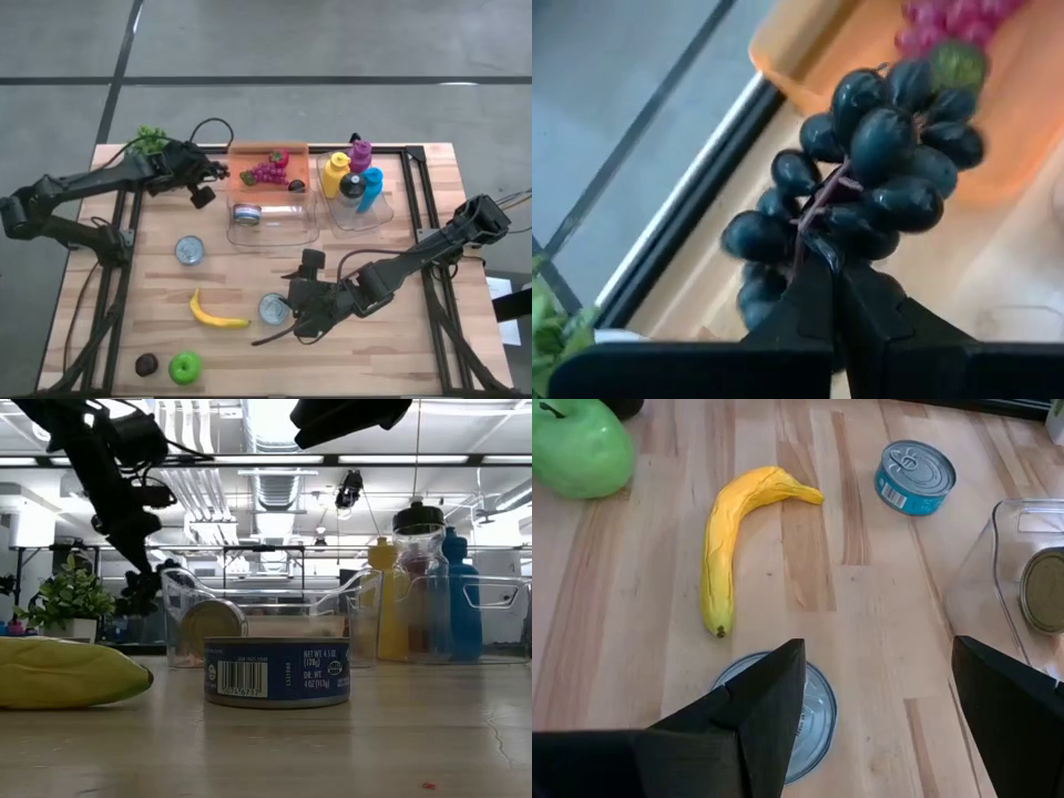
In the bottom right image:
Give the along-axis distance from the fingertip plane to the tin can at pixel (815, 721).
Roughly 9.6 centimetres.
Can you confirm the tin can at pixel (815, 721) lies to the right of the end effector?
no
